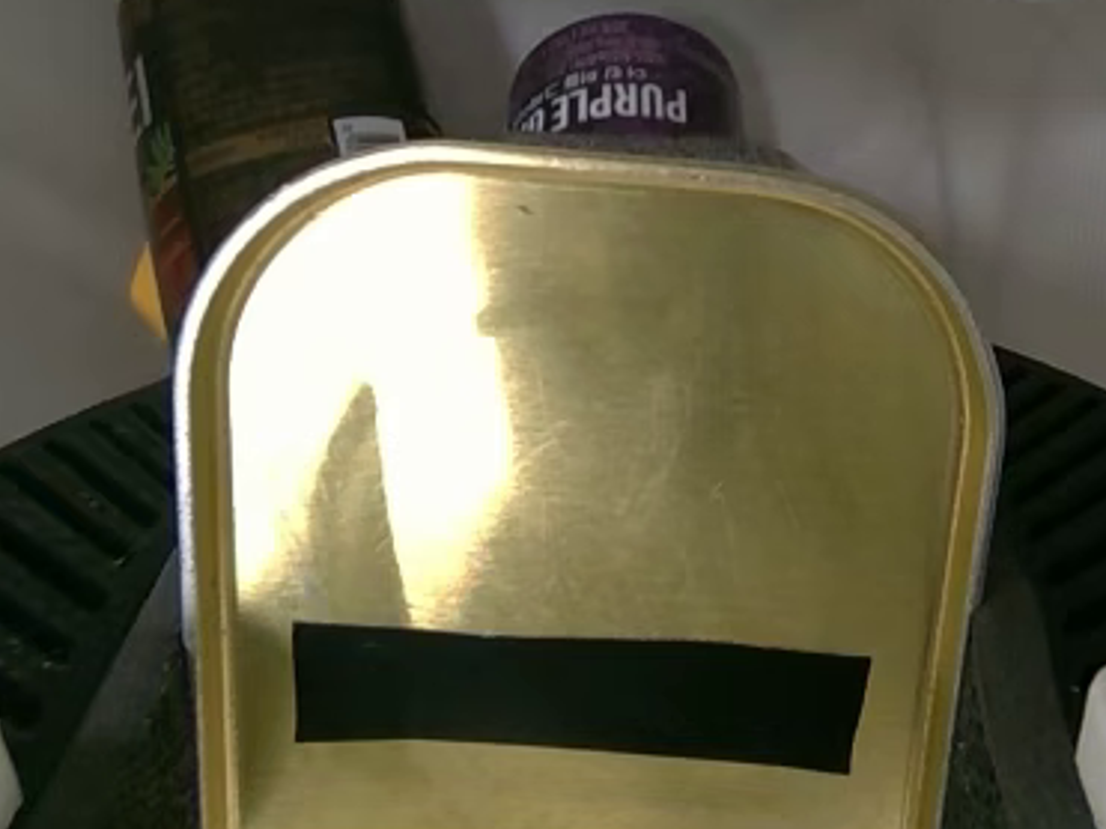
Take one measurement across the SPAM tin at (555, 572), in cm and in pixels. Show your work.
True size ≈ 5.5 cm
Edges: (183, 572), (976, 572)
Apparent size = 976 - 183 = 793 px
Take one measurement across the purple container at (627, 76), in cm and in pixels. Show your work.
True size ≈ 5.1 cm
Edges: (517, 69), (737, 90)
Apparent size = sqrt((737 - 517)^2 + (90 - 69)^2) = 221 px
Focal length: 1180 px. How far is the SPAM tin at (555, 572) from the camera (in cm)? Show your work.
Distance = focal length * true size / apparent size = 1180 * 5.5 / 793 = 8.2 cm
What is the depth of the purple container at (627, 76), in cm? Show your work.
Distance = focal length * true size / apparent size = 1180 * 5.1 / 221 = 27.2 cm
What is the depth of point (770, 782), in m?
0.085
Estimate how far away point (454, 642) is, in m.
0.083
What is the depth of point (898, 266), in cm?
8.0
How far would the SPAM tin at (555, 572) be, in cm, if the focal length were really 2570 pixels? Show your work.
Distance = focal length * true size / apparent size = 2570 * 5.5 / 793 = 17.8 cm
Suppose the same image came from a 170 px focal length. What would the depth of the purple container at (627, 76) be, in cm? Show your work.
Distance = focal length * true size / apparent size = 170 * 5.1 / 221 = 3.9 cm
